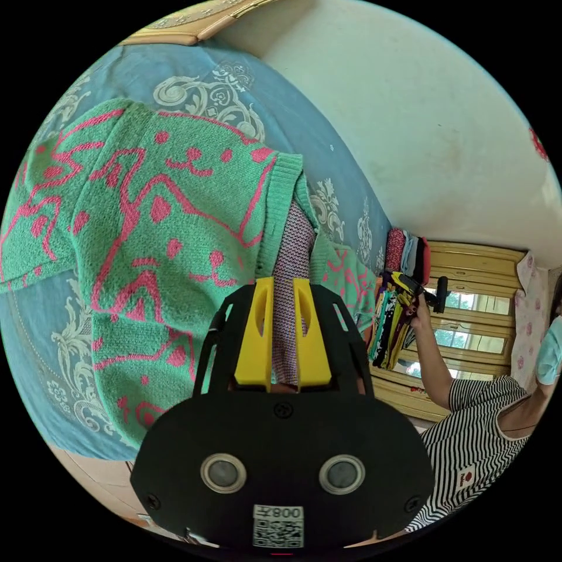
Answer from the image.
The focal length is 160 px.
From the camera's viewpoint, is the surface at (234, 213) closer in than the surface at (247, 373)? Yes or no? no
From the camera's viewpoint, is the surface at (314, 410) closer in than the surface at (309, 245)? Yes or no? yes
From the camera's viewpoint, is the surface at (172, 311) closer in than the surface at (233, 205)? Yes or no? yes
Say the depth of the surface at (176, 332). 19.1 cm
Estimate the true distance between the surface at (314, 410) and the surface at (172, 311). 18.5 cm
